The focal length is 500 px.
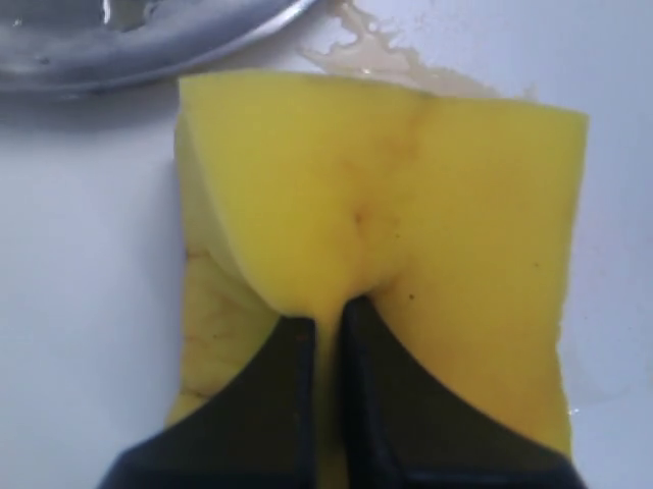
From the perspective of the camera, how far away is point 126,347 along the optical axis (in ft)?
0.54

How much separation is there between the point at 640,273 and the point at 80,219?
0.20m

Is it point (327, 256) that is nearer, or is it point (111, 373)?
point (327, 256)

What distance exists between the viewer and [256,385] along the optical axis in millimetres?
83

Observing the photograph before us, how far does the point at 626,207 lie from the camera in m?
0.19

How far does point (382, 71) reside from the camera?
18.0 cm

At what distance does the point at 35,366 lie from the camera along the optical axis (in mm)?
160

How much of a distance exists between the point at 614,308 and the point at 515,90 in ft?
0.30

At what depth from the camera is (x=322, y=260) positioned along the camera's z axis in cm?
12.3

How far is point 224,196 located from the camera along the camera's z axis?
127mm

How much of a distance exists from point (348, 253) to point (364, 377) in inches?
1.79

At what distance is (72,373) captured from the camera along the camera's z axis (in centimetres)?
16.1

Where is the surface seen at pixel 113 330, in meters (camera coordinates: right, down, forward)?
(-0.068, 0.035, 0.164)

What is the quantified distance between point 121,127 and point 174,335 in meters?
0.07

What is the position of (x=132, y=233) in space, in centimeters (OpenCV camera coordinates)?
(-6.3, 0.4, 16.6)

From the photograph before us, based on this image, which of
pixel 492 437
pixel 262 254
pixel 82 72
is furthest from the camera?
pixel 82 72

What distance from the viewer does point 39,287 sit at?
16.1 centimetres

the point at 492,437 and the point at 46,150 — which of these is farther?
the point at 46,150

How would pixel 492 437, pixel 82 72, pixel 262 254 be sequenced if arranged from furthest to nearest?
pixel 82 72
pixel 262 254
pixel 492 437

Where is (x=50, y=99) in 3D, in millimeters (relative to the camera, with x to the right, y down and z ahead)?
(-87, -39, 161)

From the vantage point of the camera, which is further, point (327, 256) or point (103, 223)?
point (103, 223)

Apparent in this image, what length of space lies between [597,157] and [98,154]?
7.04 inches

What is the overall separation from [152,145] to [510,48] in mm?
133
